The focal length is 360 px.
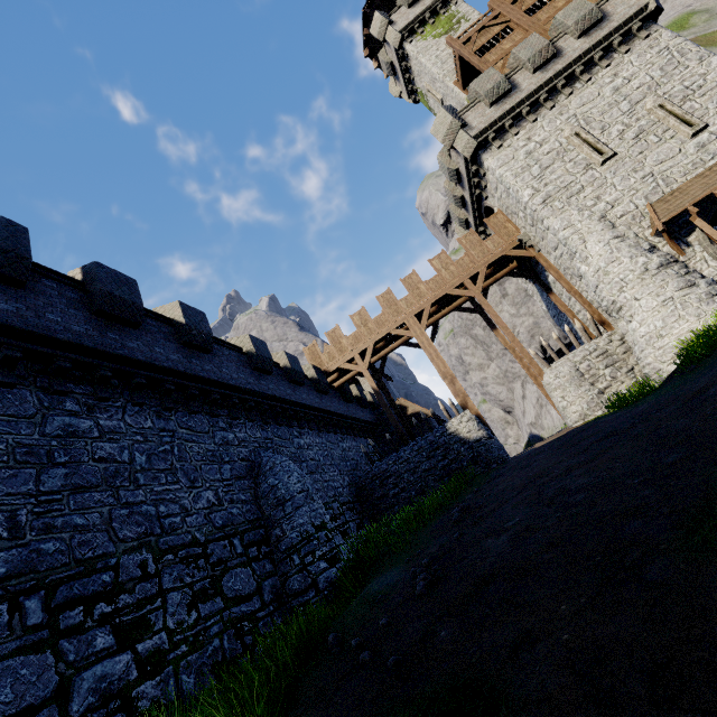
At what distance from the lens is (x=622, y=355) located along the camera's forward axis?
16.7 metres

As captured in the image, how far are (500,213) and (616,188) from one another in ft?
20.1

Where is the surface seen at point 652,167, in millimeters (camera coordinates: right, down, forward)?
(13022, -8458, 15875)

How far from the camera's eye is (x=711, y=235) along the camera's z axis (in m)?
13.4

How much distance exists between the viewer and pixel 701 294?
13.5m

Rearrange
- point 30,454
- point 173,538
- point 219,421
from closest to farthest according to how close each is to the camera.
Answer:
point 30,454
point 173,538
point 219,421

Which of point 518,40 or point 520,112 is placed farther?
point 518,40

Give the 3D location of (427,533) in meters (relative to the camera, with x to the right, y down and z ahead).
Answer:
(2.00, 5.10, 10.43)

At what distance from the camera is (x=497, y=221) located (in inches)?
837

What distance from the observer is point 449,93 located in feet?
85.1

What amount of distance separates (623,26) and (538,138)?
6415 mm

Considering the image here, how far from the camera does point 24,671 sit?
18.0ft

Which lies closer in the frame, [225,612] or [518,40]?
[225,612]

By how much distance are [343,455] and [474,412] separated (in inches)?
307

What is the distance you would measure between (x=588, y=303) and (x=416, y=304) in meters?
9.00

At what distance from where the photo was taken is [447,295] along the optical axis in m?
22.5

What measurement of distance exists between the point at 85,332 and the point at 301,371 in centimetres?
1141

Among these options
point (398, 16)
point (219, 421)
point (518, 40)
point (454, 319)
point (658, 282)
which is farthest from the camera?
point (454, 319)

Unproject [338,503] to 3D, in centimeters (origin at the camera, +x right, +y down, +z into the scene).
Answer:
(-93, 692, 1709)

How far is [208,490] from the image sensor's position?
10695mm

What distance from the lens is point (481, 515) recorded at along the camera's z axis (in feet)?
28.6

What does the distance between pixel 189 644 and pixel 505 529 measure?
23.4 feet

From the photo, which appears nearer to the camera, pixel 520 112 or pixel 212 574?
pixel 212 574
